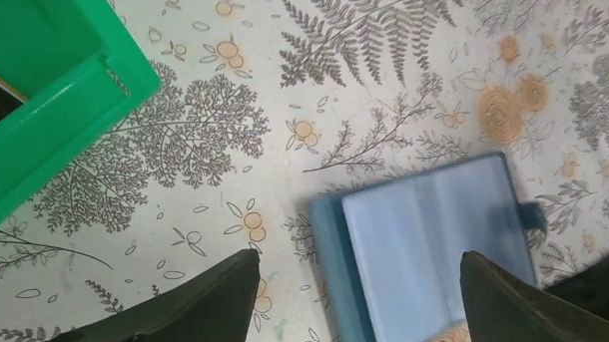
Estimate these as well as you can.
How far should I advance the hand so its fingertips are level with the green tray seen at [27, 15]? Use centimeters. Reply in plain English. The green tray seen at [27, 15] lies ahead of the gripper tips, along the gripper axis, by 10.5 centimeters.
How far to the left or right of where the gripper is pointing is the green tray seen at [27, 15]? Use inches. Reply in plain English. The left/right gap between the gripper fingers and the green tray seen at [27, 15] measures 5.9 inches to the left.
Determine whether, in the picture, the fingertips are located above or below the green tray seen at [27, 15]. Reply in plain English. In the picture, the fingertips are below the green tray seen at [27, 15].
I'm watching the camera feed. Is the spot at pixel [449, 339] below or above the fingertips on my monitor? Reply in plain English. In the image, the spot at pixel [449, 339] is below the fingertips.
